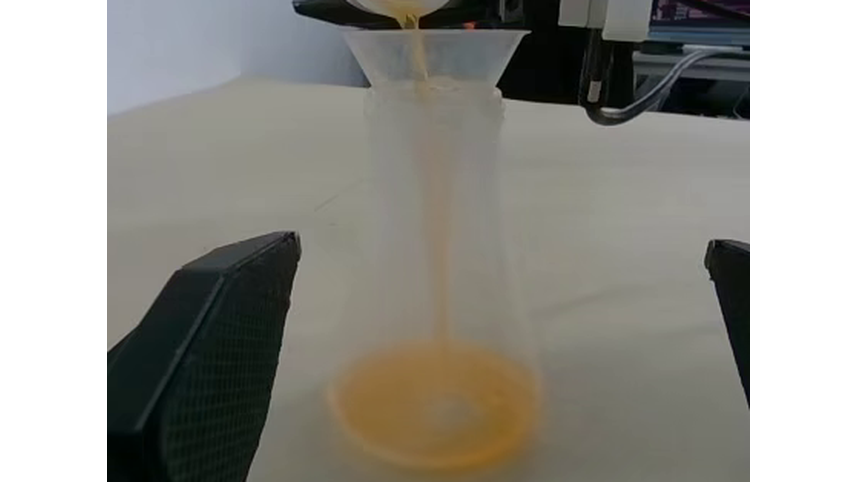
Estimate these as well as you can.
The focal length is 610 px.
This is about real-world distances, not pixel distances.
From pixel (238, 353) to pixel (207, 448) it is 1.2 centimeters.
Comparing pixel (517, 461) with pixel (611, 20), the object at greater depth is pixel (517, 461).
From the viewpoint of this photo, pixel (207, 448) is 6.8 centimeters away.
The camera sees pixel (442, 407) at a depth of 26.2 centimeters.
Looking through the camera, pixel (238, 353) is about 7.6 centimeters away.
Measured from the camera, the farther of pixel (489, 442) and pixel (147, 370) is pixel (489, 442).
